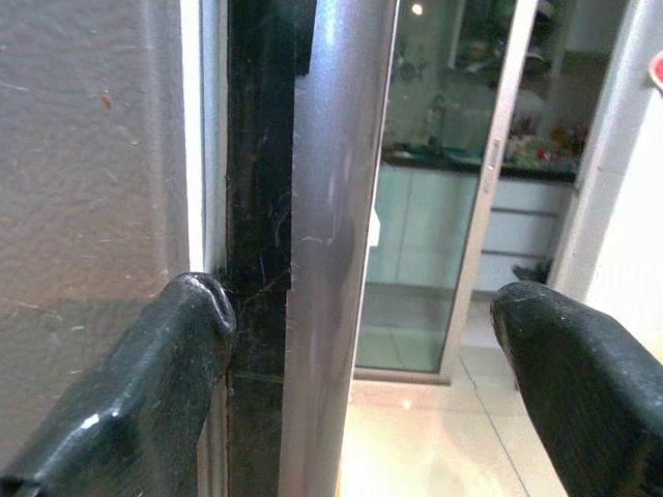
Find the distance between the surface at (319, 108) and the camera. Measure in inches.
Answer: Approx. 3.3 in.
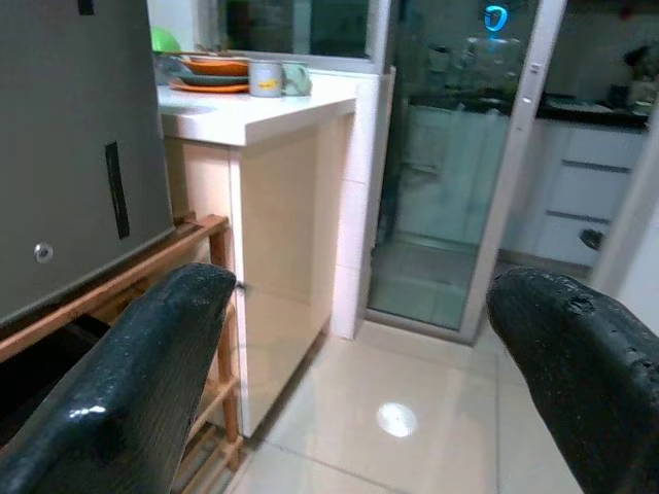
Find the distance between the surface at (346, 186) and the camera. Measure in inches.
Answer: Approx. 45.2 in.
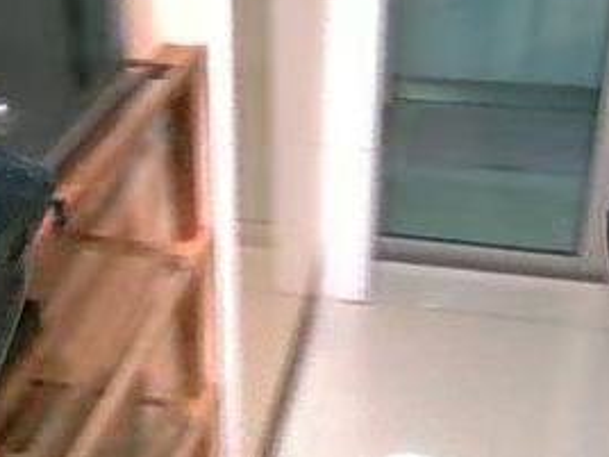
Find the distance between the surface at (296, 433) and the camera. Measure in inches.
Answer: Approx. 47.7 in.
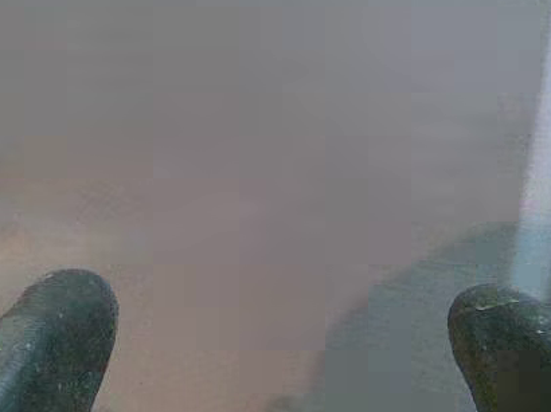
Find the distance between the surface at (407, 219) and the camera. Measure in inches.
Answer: Approx. 8.0 in.
